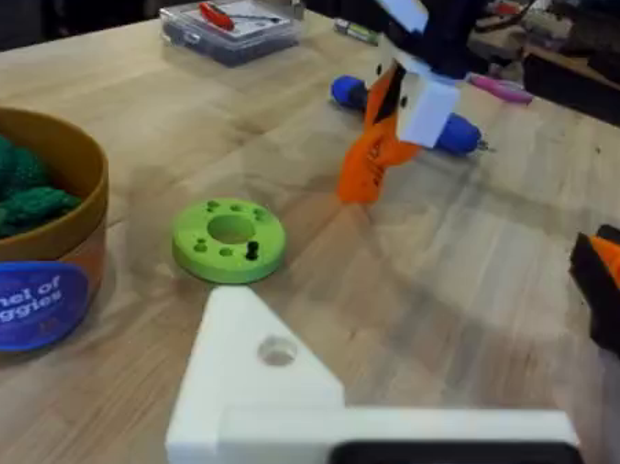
Input: What is the distance between the camera and the small black screw at pixel (255, 249)? A rough figure will do. Answer in a sentence.
Output: The camera is 384 mm from the small black screw at pixel (255, 249).
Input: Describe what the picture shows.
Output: A wooden table holds a green ring with holes, a brown pot with dark green items inside, a blue tool and a clear plastic case, with white and orange gripper parts also in view.
Input: Which is closer: the point at (366, 338), the point at (334, 155)? Answer in a sentence.
Output: The point at (366, 338) is nearer.
Input: How far does the round green disc at pixel (228, 239) lie from the point of view of this shot? A rough figure will do. Tell me briefly.
Output: 417 mm, roughly.
Input: How far back from the lens is the point at pixel (266, 379)? A rough figure will do. Tell me briefly.
Output: 103 mm from the camera.
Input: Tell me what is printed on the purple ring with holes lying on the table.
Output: The ring is green, with no visible print.
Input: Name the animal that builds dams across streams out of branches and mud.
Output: The beaver builds dams from branches and mud.
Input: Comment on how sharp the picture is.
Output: The picture is rather soft and slightly blurry overall.
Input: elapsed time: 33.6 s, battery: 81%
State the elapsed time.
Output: The elapsed time is 33.6 s.
